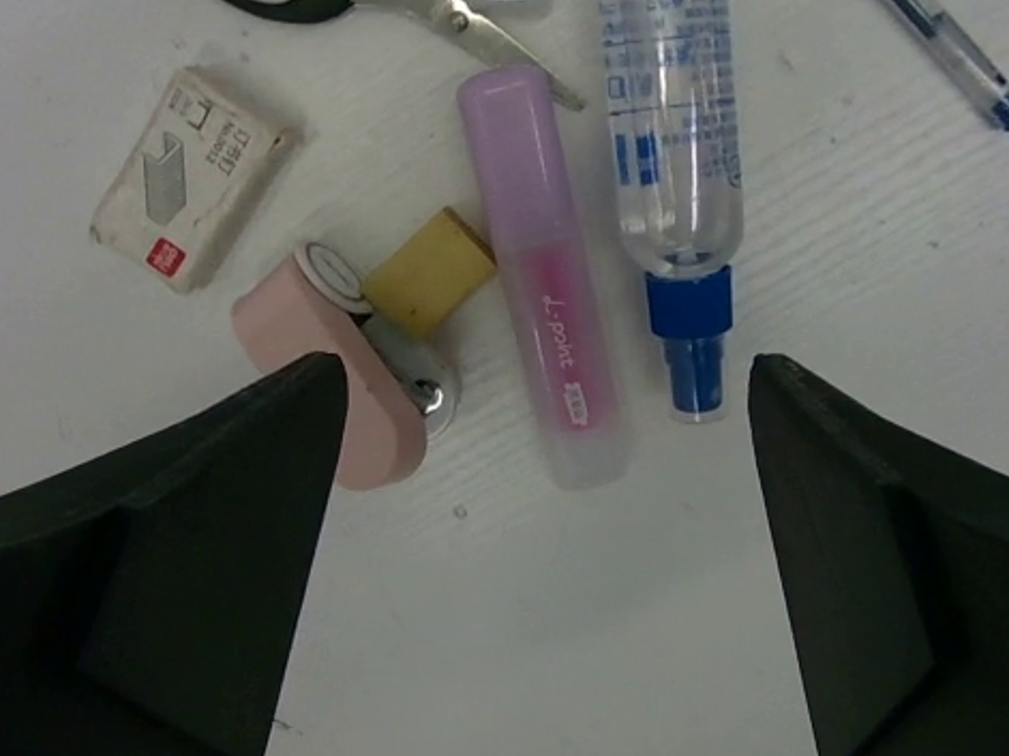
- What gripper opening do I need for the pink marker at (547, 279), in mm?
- The pink marker at (547, 279) has a width of 23 millimeters.
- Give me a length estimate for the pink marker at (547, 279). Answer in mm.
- Measured along its longest side, the pink marker at (547, 279) is about 118 millimeters.
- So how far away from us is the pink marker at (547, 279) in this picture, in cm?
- Relative to the camera, the pink marker at (547, 279) sits at a depth of 22.0 centimeters.
